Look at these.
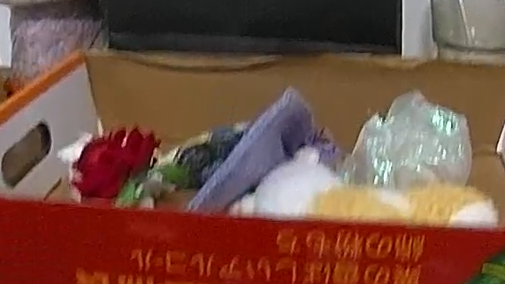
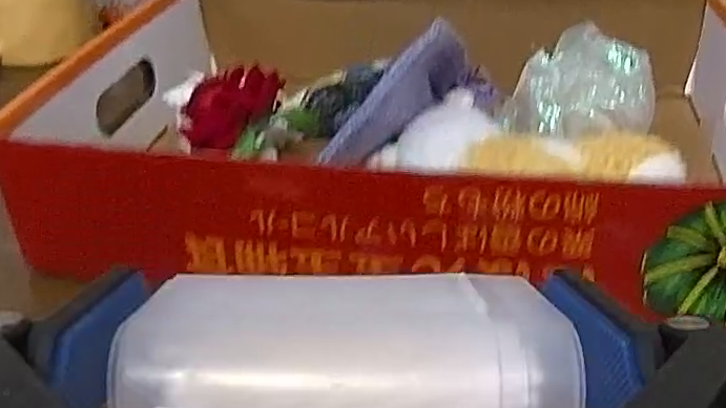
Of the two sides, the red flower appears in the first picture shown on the left.
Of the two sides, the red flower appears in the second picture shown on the left.
